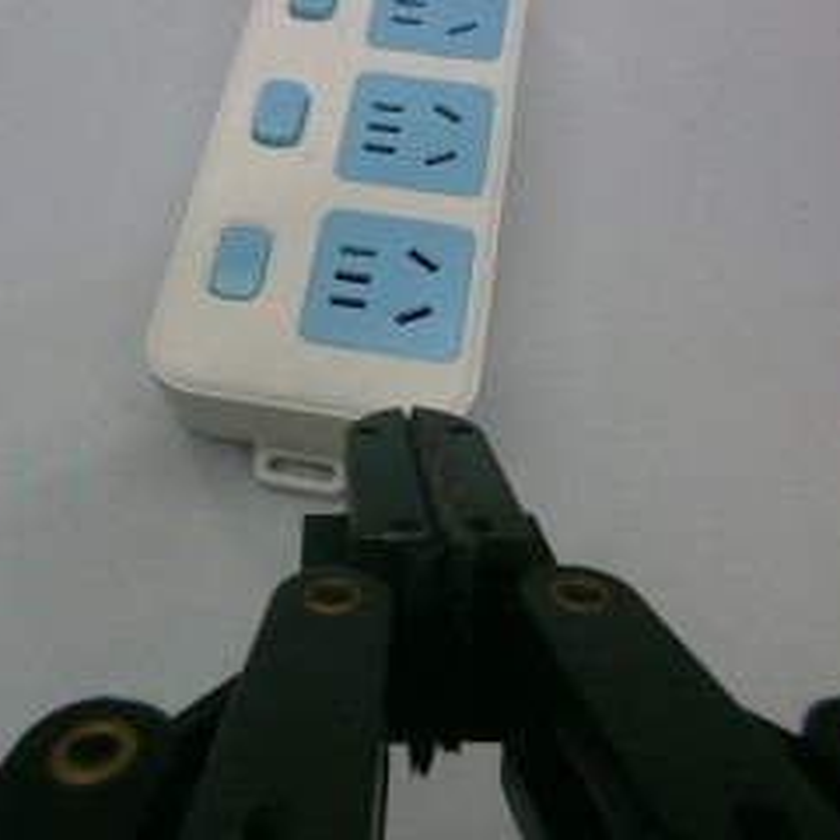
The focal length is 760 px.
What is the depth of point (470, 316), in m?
0.16
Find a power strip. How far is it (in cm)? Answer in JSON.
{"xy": [316, 327], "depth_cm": 16.0}
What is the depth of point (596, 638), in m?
0.07
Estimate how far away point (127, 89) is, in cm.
22.4
